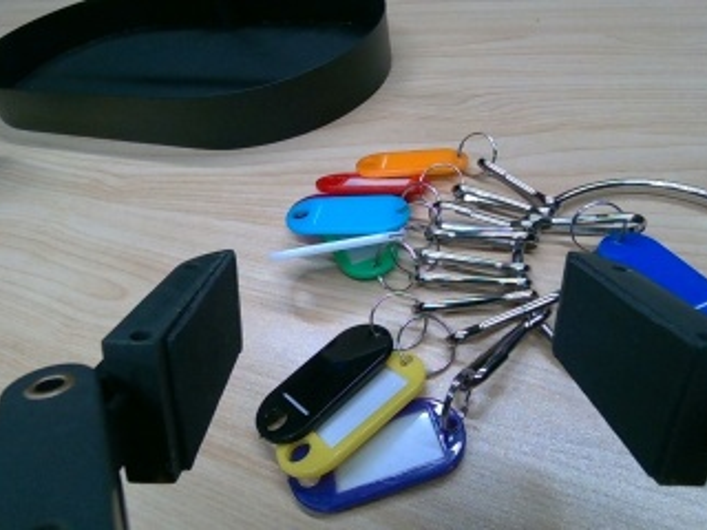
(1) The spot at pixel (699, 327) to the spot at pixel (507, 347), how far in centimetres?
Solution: 6.7 centimetres.
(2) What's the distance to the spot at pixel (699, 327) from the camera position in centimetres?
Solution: 7.0 centimetres.
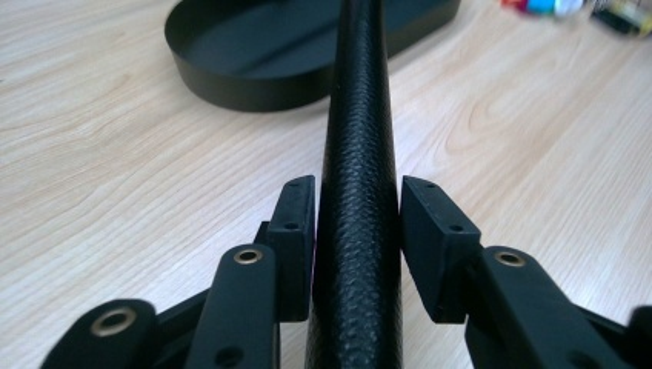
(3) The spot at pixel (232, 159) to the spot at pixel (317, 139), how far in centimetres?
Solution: 5.7 centimetres.
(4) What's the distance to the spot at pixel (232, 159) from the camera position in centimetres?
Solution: 21.5 centimetres.
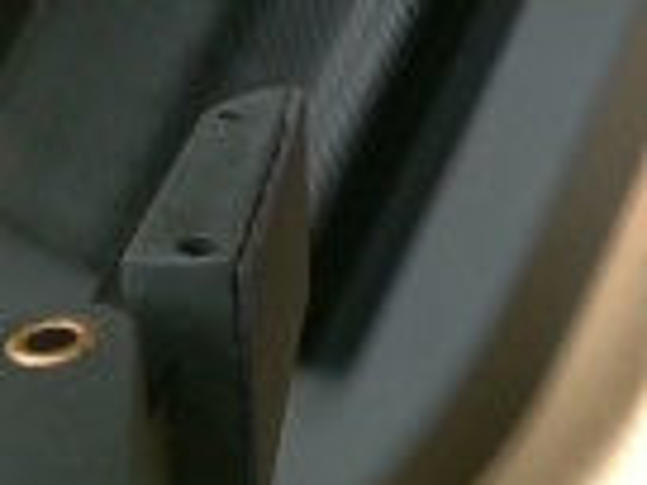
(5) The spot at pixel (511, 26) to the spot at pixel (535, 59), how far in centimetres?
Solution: 2.4 centimetres.
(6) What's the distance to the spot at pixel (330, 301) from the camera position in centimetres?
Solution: 17.5 centimetres.
